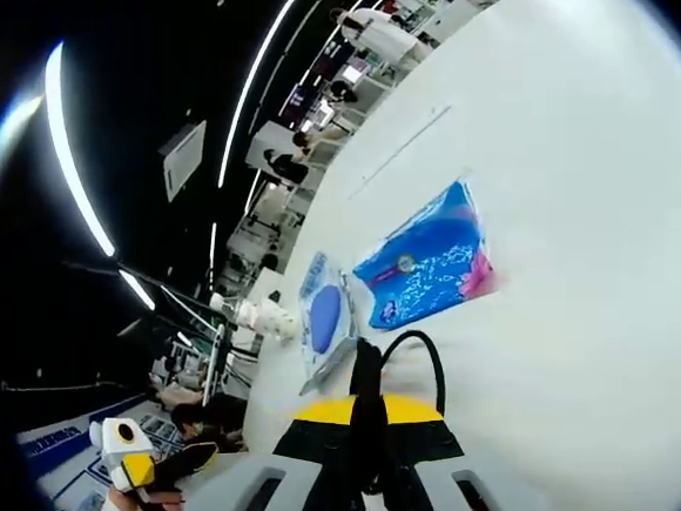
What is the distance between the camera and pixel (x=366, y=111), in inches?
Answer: Roughly 91.1 in.
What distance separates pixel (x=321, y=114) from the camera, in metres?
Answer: Roughly 3.304 m.
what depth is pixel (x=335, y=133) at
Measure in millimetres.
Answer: Roughly 2670 mm.
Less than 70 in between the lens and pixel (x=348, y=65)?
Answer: No.
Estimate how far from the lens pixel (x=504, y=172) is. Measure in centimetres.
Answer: Roughly 15.3 cm.
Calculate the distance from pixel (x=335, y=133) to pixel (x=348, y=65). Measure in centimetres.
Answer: Roughly 103.4 cm.
